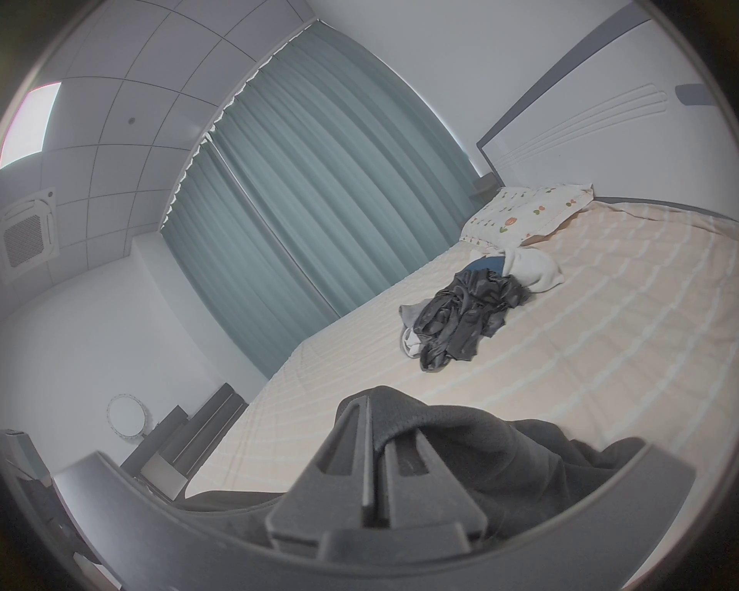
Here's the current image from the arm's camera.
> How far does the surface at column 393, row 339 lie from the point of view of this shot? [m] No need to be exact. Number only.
0.71
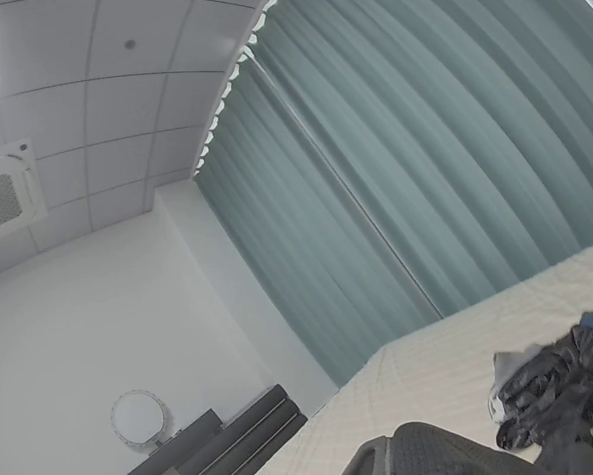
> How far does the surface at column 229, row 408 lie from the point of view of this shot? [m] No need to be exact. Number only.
2.73
